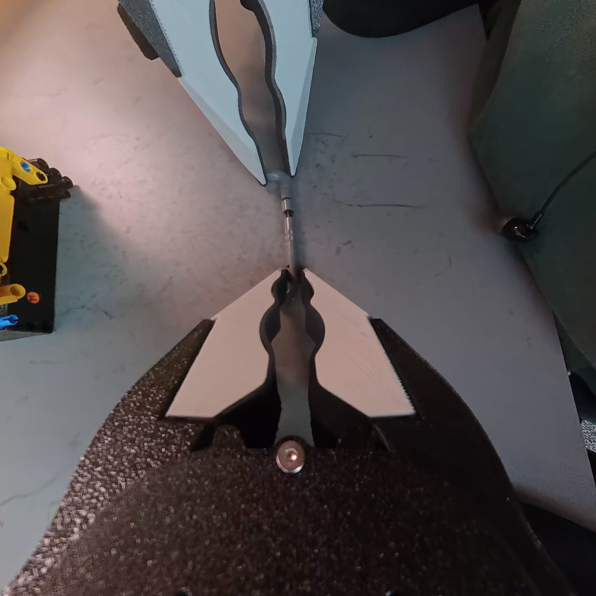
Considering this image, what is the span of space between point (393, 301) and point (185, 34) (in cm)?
16.1

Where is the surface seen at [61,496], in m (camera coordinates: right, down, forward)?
(-0.127, 0.107, 0.134)

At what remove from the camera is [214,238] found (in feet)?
0.532

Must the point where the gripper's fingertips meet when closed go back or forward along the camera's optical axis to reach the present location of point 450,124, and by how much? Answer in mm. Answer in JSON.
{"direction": "forward", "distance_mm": 20}

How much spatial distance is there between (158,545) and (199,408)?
1.06 inches

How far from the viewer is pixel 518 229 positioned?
13.8cm

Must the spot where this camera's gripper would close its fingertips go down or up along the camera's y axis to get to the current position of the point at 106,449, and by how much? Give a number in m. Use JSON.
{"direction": "down", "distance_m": 0.049}

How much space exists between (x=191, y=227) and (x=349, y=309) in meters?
0.121

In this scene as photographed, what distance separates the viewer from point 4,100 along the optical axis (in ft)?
0.618

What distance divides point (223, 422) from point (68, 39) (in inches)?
12.47

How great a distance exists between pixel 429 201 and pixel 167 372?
17.4 cm

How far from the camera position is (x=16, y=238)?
0.139m

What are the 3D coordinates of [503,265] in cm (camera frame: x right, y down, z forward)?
(12.5, -2.0, 15.2)

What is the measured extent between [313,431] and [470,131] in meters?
0.213

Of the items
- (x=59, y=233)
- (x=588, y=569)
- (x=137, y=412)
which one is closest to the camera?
(x=137, y=412)

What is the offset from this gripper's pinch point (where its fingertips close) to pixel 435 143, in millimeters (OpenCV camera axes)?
(94, -90, 17)

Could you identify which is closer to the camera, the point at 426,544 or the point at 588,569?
the point at 426,544

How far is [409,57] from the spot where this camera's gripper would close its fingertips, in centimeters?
18.5

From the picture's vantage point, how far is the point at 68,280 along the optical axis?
15.9cm

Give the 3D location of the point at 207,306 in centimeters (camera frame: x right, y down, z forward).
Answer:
(-5.6, 0.5, 15.3)

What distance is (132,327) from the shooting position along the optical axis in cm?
15.2

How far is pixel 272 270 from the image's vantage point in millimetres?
157

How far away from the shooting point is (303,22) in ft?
0.372

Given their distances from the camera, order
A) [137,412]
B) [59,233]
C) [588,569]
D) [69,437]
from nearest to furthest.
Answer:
[137,412]
[588,569]
[69,437]
[59,233]

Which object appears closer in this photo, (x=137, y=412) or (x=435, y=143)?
(x=137, y=412)

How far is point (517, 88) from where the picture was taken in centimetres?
13.3

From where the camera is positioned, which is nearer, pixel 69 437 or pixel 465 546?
pixel 465 546
